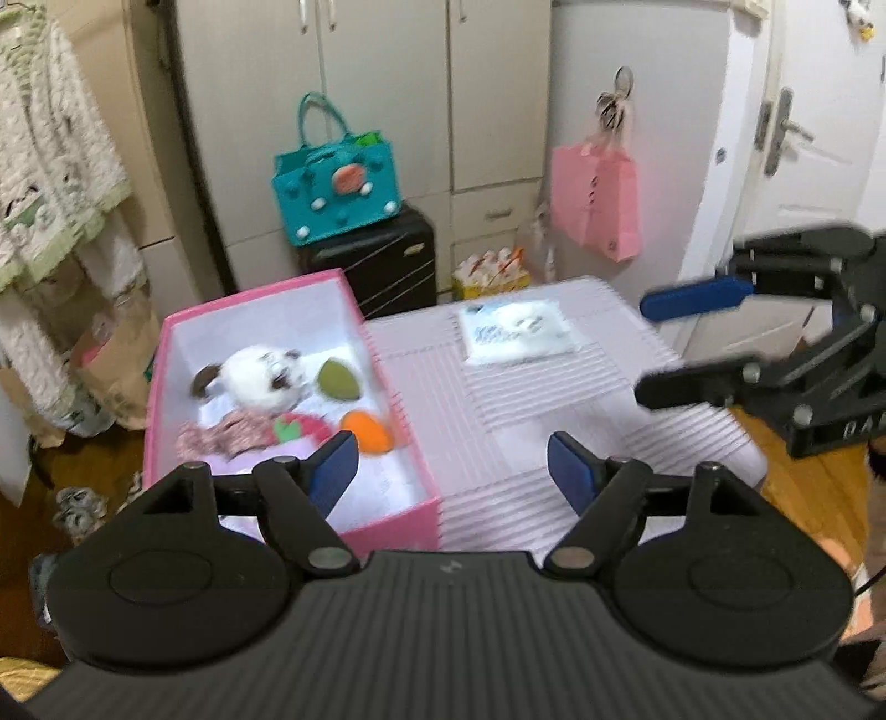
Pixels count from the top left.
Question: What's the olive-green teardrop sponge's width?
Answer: around 5.2 cm

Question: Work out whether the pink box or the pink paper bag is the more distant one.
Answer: the pink paper bag

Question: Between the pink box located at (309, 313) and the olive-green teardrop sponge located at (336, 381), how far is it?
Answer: around 8.6 cm

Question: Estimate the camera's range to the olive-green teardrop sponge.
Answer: around 42.7 cm

